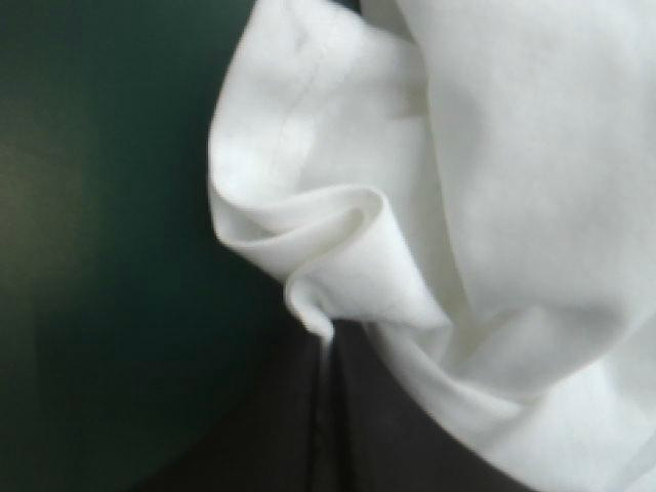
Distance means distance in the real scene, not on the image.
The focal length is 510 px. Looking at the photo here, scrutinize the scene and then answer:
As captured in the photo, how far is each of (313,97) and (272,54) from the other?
0.012 meters

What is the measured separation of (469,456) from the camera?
0.066 meters

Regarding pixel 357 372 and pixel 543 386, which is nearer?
pixel 357 372

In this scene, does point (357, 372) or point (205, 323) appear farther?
point (205, 323)

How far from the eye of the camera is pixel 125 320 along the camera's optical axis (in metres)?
0.114

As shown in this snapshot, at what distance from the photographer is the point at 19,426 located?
11.4 centimetres

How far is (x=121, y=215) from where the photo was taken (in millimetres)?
109

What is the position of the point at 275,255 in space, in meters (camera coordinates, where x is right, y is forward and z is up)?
(-0.010, 0.104, -0.007)

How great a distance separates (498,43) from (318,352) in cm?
7.4

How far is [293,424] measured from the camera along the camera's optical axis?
0.075 metres

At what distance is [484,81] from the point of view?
0.107 meters

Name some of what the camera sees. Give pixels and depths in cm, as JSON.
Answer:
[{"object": "sleeve", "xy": [319, 224], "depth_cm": 10.6}]

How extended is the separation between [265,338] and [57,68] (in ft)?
0.239

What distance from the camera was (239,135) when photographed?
10.5 centimetres

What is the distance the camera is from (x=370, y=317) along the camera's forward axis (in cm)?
10.9

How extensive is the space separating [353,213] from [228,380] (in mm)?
51

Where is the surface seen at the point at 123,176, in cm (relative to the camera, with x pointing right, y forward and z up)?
(-4.2, 10.7, 0.9)
